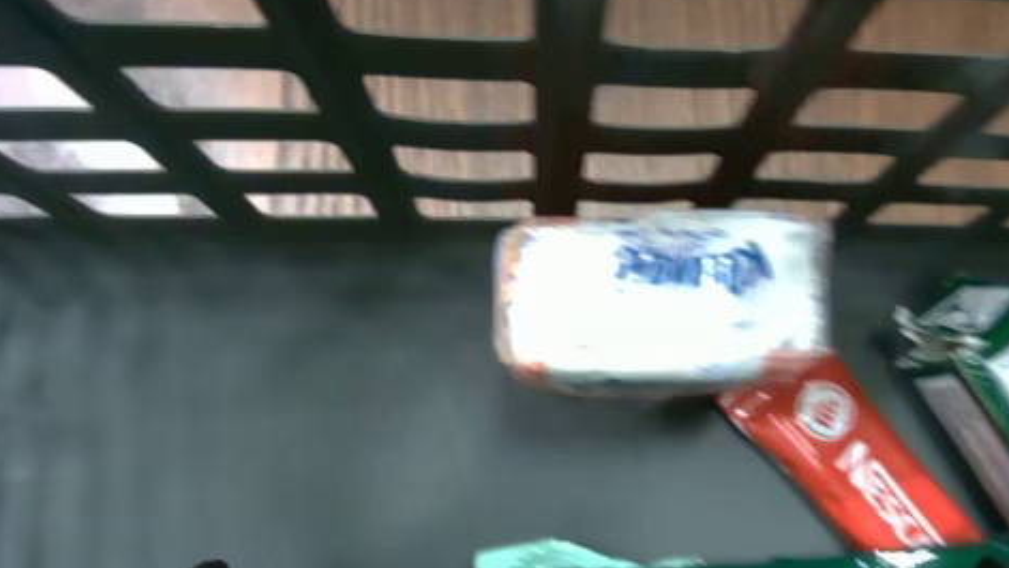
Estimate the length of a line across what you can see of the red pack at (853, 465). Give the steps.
True span ≈ 2.7 cm
Edge pixels: (812, 499), (892, 434)
Span in the image = sqrt((892 - 812)^2 + (499 - 434)^2) = 103 px
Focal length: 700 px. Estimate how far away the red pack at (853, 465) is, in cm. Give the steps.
Depth = focal length * true span / span in the image = 700 * 2.7 / 103 = 18.3 cm
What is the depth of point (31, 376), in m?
0.173
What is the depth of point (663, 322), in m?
0.112
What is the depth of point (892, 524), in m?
0.180
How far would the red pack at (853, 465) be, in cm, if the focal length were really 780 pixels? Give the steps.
Depth = focal length * true span / span in the image = 780 * 2.7 / 103 = 20.4 cm
